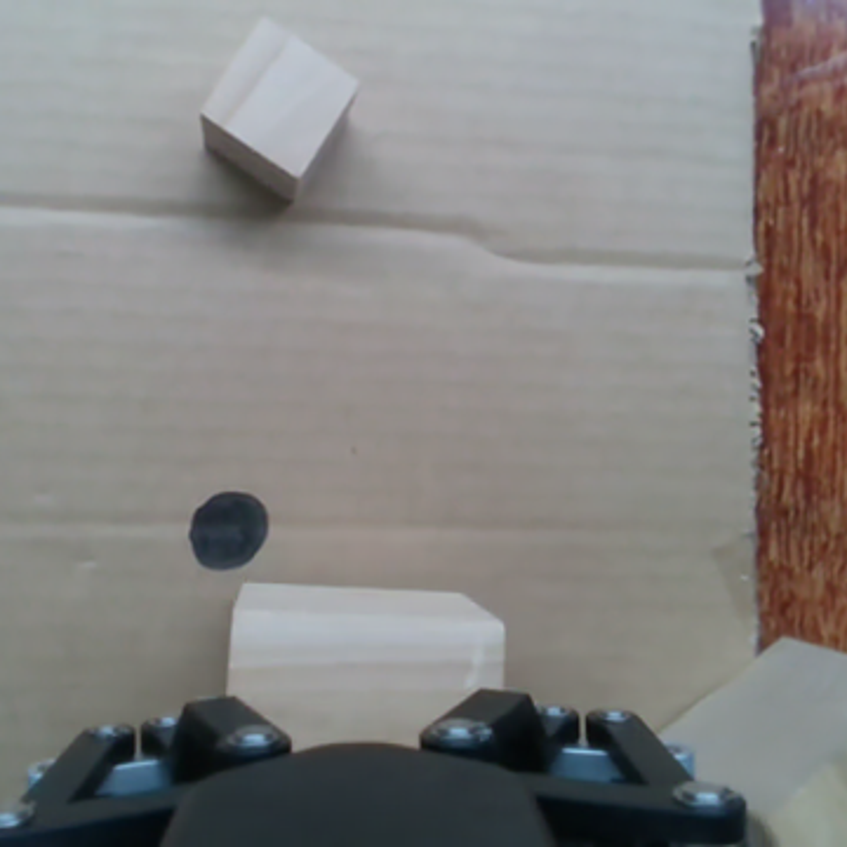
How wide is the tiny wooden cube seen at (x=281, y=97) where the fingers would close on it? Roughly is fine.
3 centimetres
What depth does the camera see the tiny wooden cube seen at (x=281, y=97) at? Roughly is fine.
27 centimetres
